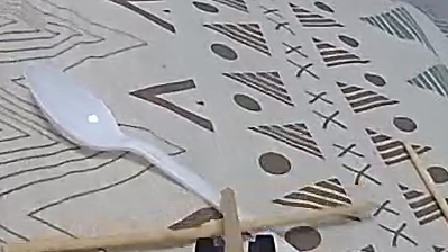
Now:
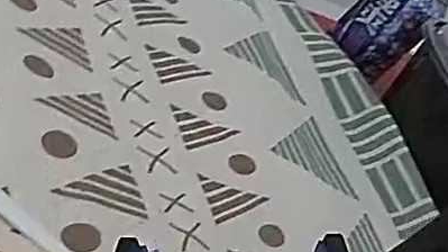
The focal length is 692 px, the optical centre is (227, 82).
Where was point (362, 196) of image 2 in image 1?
out of view
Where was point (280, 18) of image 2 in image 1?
out of view
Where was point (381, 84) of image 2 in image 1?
out of view
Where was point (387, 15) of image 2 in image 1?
out of view
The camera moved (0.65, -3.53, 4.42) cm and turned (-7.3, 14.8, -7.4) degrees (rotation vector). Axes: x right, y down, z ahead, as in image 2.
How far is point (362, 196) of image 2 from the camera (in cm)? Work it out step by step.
Same point in image 1: out of view, so can't triangulate
Depth ≈ 47.0 cm
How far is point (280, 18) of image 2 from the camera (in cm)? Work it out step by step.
Same point in image 1: out of view, so can't triangulate
Depth ≈ 57.2 cm
